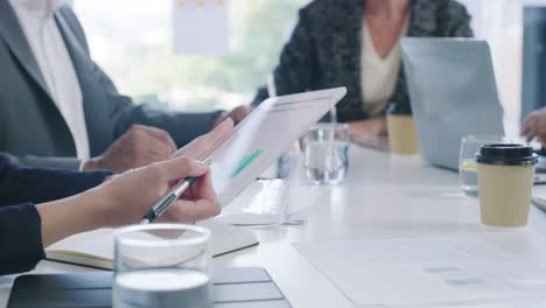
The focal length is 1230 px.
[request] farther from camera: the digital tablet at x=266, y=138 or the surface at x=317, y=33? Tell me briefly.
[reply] the surface at x=317, y=33
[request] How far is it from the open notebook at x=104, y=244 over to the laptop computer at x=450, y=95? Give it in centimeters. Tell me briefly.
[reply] 78 centimetres
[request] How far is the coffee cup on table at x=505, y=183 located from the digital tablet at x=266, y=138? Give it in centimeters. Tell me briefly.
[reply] Best guess: 31 centimetres.
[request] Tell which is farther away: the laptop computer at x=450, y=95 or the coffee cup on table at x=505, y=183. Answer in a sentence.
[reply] I think the laptop computer.
